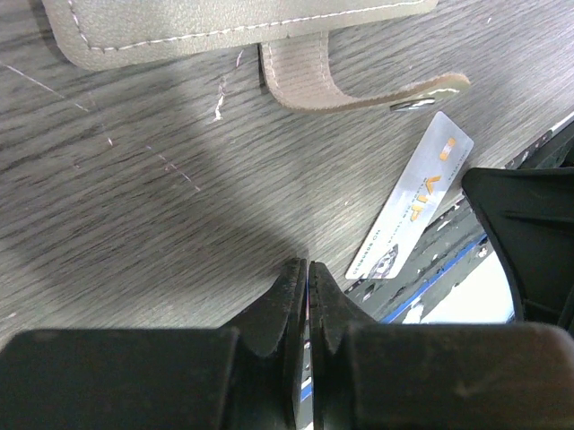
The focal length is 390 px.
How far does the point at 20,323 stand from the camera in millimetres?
91

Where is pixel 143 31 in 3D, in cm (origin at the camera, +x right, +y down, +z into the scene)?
(-2.6, -3.3, 7.2)

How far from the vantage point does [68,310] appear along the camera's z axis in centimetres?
9.7

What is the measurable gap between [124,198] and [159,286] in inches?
1.24

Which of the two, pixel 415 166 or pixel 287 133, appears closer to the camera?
pixel 287 133

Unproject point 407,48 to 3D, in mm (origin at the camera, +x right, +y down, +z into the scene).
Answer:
(40, -55, 126)

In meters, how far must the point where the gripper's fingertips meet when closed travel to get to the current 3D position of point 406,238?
0.08

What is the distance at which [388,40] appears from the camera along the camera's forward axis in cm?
11.9

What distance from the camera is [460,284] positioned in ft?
1.03

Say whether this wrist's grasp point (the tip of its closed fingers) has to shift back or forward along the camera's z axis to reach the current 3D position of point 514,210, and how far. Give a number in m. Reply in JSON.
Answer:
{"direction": "forward", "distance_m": 0.030}

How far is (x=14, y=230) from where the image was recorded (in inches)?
3.13

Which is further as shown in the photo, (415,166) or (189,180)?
(415,166)

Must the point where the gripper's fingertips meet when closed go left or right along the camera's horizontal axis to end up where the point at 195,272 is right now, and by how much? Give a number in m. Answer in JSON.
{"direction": "left", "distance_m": 0.034}

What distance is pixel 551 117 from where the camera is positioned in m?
0.26

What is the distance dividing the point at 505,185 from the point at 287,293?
0.15 m

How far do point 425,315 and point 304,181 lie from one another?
0.21 meters

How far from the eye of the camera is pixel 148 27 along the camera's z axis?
72mm

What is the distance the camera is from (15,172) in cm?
7.4

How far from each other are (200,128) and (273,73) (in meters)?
0.02

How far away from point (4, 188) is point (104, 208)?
0.74 inches

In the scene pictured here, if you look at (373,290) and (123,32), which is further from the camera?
(373,290)

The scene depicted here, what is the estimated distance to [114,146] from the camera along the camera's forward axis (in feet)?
0.27

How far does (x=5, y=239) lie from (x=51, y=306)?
22 millimetres

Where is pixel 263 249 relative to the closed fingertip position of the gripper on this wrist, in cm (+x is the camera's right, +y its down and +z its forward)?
(-1.5, -0.7, -1.6)

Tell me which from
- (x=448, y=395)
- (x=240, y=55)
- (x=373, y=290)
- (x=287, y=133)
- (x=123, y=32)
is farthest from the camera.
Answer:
(x=373, y=290)

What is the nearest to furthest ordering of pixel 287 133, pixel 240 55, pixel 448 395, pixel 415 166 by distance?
1. pixel 448 395
2. pixel 240 55
3. pixel 287 133
4. pixel 415 166

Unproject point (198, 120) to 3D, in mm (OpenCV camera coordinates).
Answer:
(-21, -22, 92)
